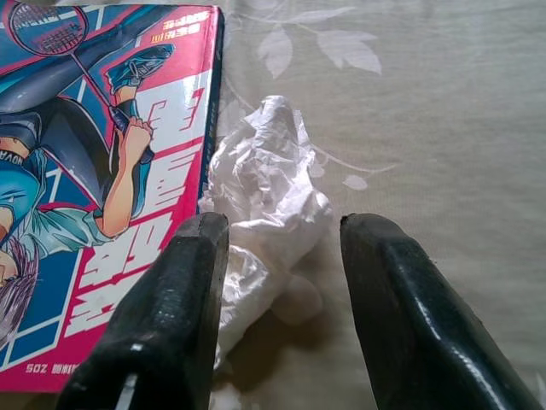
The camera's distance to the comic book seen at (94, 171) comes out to 16.7 centimetres.
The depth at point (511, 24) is 19.9 centimetres.
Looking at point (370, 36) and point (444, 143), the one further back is point (370, 36).
